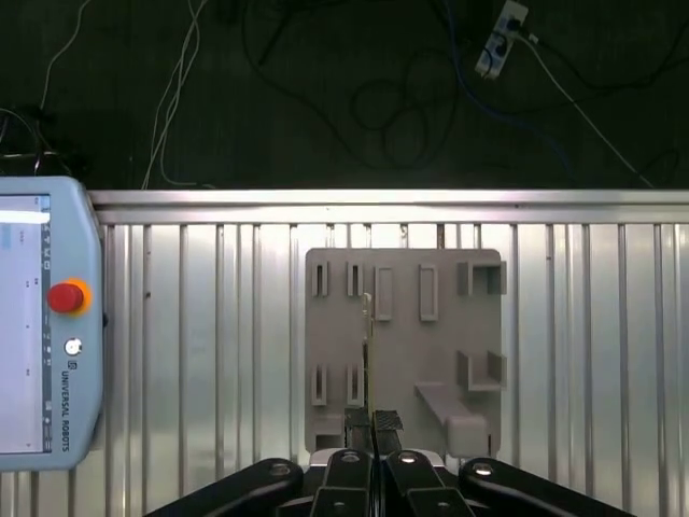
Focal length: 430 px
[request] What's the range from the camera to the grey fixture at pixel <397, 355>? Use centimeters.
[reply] 45.1 centimeters
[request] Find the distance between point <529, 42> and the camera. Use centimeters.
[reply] 130.7 centimeters
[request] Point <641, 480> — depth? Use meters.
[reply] 0.454 meters
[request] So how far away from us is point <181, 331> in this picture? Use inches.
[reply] 18.1 inches
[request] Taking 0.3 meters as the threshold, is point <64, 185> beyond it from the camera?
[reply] Yep
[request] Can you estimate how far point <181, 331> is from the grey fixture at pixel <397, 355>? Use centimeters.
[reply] 23.3 centimeters
